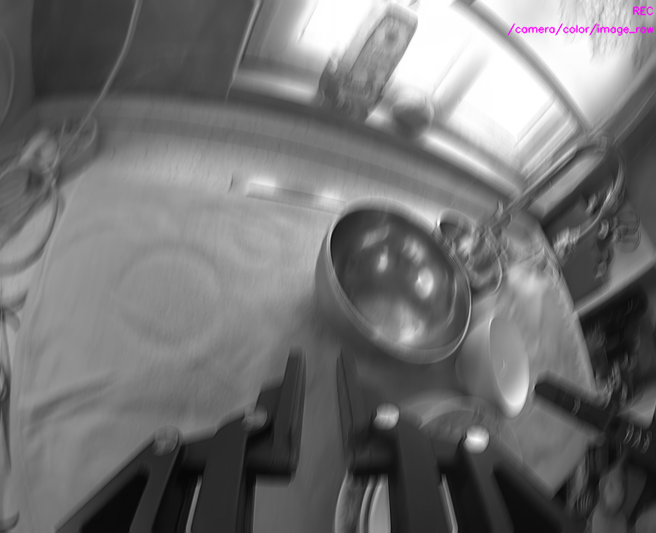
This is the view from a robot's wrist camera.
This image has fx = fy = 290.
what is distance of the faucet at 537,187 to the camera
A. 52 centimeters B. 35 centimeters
B
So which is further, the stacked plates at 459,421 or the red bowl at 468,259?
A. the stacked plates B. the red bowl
B
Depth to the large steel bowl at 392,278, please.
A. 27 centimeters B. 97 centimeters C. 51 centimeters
A
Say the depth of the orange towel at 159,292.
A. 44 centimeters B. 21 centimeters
B
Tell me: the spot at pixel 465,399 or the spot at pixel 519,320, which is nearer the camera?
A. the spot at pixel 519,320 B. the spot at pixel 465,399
B
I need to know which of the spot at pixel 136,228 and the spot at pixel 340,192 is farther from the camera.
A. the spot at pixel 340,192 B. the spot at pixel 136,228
A
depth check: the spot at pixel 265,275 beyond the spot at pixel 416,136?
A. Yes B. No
B
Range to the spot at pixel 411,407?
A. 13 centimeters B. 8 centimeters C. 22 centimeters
C
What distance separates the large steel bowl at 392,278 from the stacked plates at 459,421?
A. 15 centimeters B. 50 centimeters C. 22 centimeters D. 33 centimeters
A
